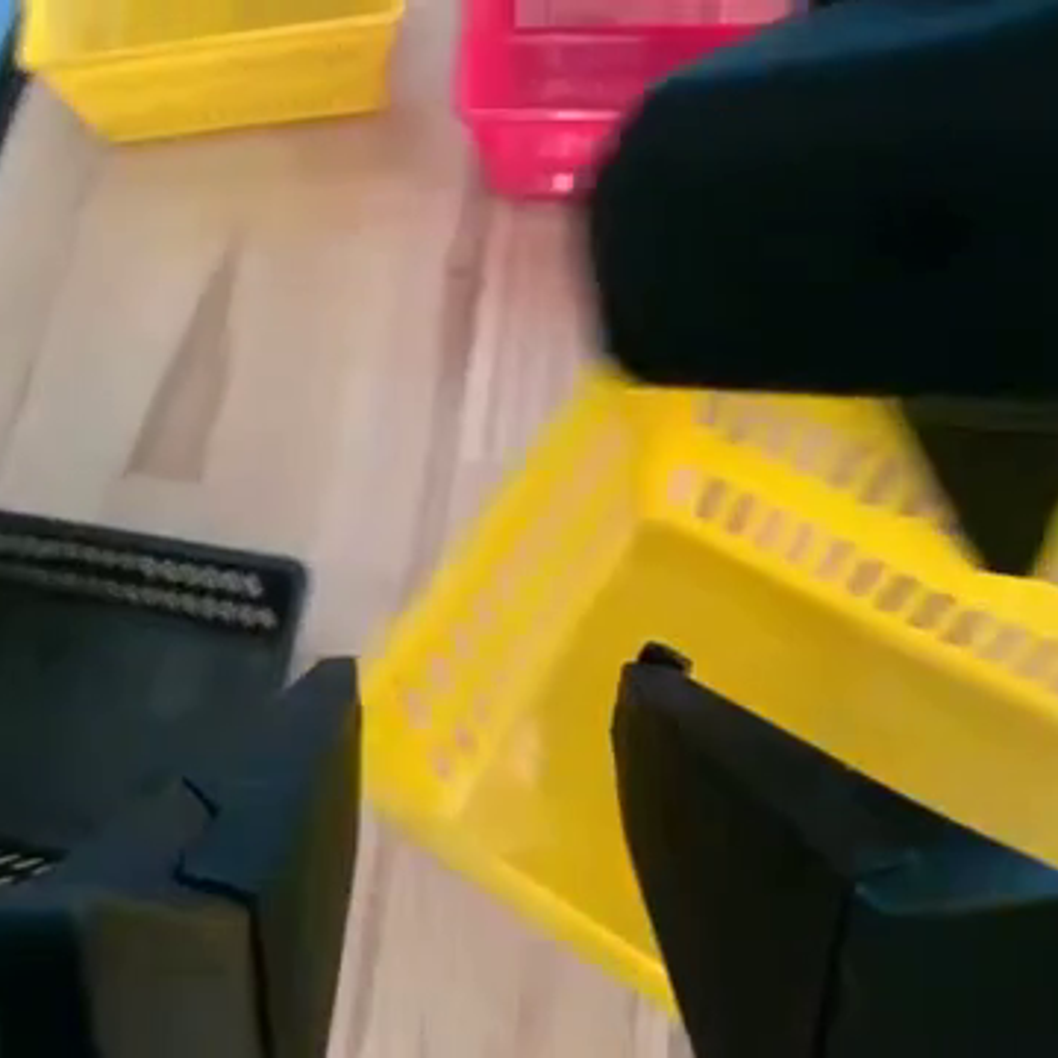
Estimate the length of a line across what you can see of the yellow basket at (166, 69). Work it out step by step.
Actual size ~ 14.1 cm
Opposite edges: (33, 70), (386, 70)
Size in the image = 386 - 33 = 353 px
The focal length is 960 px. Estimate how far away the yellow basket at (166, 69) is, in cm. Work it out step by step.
Depth = focal length * actual size / size in the image = 960 * 14.1 / 353 = 38.3 cm
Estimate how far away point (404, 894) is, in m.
0.300
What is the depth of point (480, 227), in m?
0.388
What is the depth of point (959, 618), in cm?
28.5
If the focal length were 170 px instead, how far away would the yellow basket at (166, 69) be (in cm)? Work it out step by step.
Depth = focal length * actual size / size in the image = 170 * 14.1 / 353 = 6.8 cm
